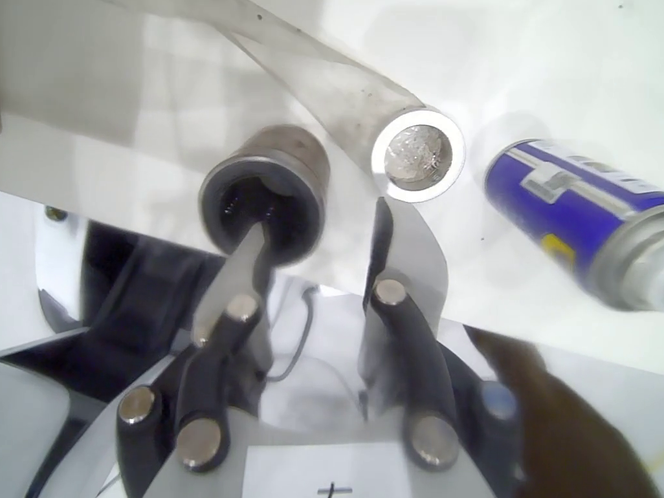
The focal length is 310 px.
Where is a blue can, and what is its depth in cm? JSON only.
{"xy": [593, 215], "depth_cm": 10.6}
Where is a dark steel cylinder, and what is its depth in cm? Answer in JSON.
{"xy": [288, 151], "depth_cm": 13.3}
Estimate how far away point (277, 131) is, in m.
0.158
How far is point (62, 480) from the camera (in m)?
0.316
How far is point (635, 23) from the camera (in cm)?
14.0
